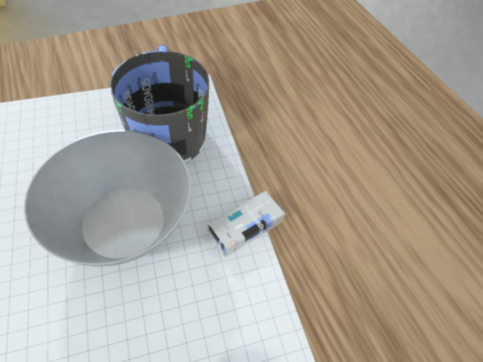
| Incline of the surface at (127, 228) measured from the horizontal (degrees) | 0° |
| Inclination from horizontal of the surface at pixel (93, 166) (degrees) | 62° |
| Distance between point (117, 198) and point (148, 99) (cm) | 10.5 centimeters |
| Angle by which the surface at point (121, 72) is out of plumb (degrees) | 2° |
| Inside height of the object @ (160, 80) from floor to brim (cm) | 6.1 centimeters |
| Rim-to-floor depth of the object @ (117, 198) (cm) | 4.6 centimeters |
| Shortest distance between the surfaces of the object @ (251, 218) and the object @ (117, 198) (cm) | 2.5 centimeters |
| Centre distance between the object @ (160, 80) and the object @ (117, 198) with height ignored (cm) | 9.8 centimeters |
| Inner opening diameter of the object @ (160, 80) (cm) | 7.6 centimeters |
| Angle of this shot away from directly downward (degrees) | 35° |
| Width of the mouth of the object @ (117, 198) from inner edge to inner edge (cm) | 10.8 centimeters |
